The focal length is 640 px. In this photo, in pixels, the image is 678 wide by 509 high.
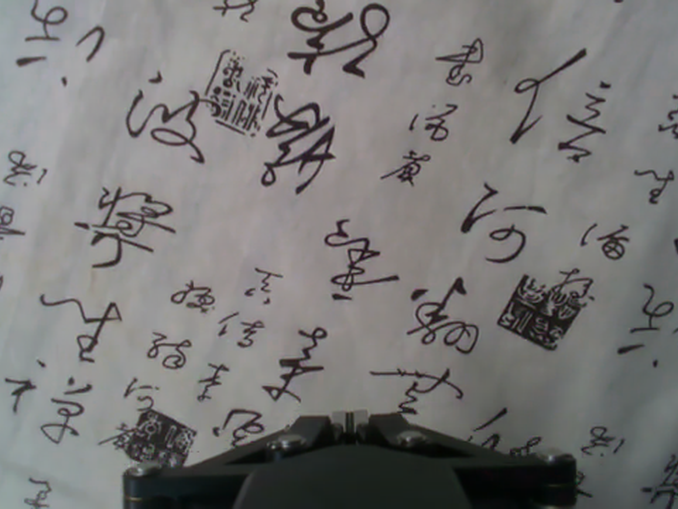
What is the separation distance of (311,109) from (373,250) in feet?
0.23

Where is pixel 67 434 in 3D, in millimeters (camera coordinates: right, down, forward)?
(-139, 92, 335)

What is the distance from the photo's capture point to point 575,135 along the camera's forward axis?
0.28 m

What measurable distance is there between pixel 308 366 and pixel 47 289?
0.433ft

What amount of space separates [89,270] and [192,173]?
7.1 cm

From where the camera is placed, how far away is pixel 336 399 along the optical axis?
0.32 metres

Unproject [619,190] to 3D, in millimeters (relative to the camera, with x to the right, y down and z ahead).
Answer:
(128, -29, 288)

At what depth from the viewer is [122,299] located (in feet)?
1.03

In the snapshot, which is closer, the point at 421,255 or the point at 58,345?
the point at 421,255

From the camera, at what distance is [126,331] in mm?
319

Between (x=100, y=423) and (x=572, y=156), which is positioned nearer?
(x=572, y=156)

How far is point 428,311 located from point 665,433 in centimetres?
13.6

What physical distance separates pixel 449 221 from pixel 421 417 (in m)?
0.10

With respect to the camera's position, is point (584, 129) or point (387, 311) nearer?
point (584, 129)

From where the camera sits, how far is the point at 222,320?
31.5 centimetres

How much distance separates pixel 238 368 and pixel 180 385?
3.1 cm

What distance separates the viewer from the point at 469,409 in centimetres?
31.9

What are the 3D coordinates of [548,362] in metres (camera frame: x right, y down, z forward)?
(0.103, 0.053, 0.311)

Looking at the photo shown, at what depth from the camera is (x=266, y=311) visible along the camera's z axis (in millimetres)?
312

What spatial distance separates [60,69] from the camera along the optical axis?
11.38 inches

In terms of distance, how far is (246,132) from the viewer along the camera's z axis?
29.1 cm

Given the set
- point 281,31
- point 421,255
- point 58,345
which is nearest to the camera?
point 281,31

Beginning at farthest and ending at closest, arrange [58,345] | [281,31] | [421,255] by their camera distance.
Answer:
[58,345]
[421,255]
[281,31]
